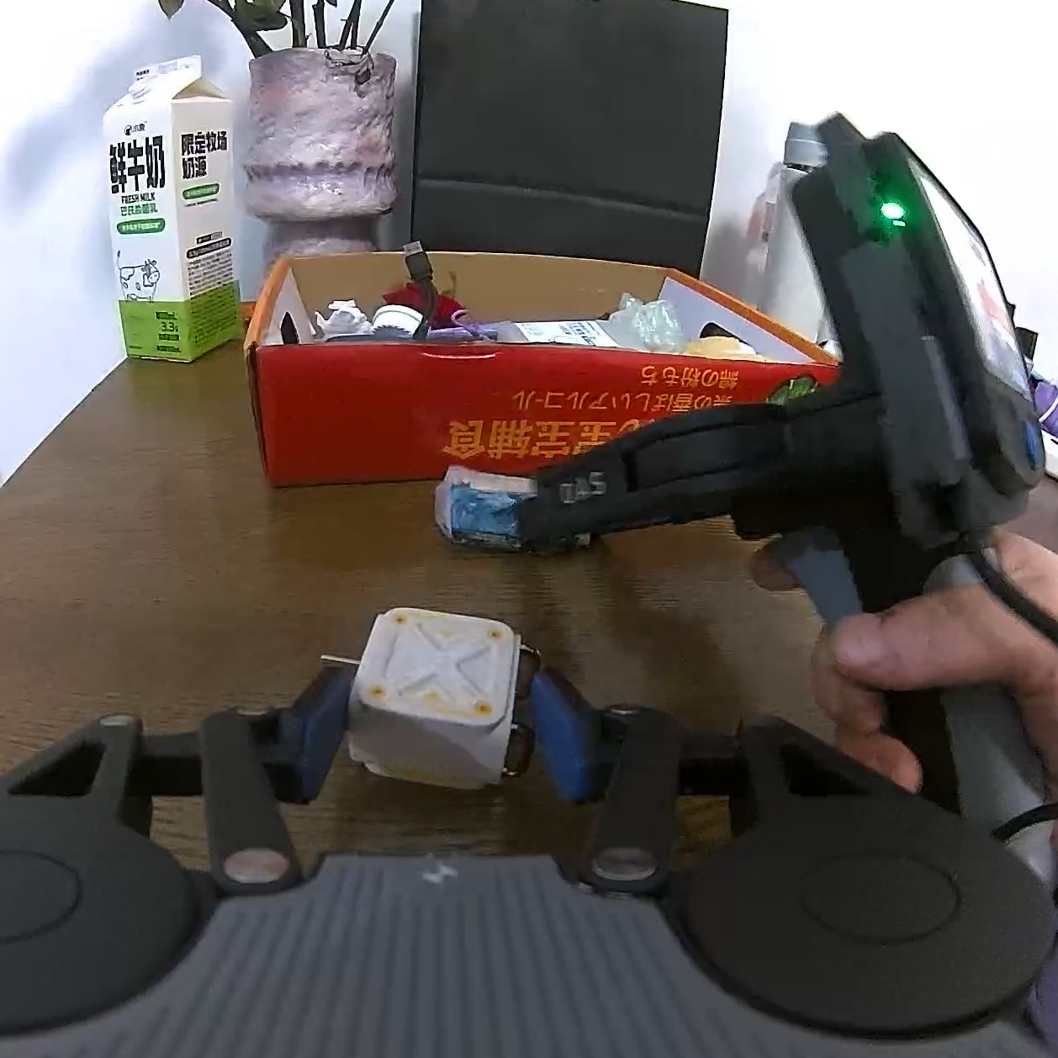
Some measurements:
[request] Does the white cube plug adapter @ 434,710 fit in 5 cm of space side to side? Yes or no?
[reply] Yes
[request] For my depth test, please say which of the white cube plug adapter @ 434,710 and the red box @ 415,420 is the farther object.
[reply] The red box is farther.
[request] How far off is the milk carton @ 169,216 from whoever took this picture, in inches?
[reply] Approximately 14 in.
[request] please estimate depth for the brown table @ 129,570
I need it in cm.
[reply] Estimated at 23 cm.
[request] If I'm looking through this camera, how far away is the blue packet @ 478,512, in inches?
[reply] The camera is 10 in from the blue packet @ 478,512.
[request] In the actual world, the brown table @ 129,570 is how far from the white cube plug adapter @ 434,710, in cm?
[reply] Straight line: 16 cm.
